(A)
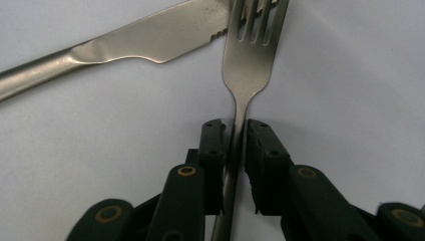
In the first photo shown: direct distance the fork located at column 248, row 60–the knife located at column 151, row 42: 45mm
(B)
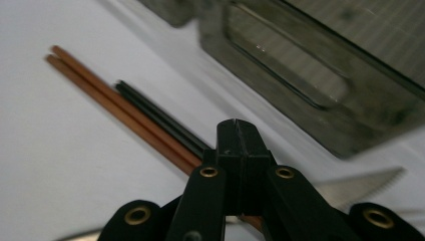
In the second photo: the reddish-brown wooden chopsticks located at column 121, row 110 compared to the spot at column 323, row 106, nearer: The spot at column 323, row 106
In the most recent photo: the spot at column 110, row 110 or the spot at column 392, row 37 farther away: The spot at column 392, row 37
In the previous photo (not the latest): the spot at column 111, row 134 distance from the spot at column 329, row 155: 108mm
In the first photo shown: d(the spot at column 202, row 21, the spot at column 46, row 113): 86mm
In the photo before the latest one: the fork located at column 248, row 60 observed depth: 99mm
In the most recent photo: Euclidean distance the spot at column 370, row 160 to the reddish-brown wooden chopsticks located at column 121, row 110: 181mm
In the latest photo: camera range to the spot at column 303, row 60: 181mm
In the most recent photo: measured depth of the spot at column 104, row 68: 182mm
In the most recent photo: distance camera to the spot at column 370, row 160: 148mm
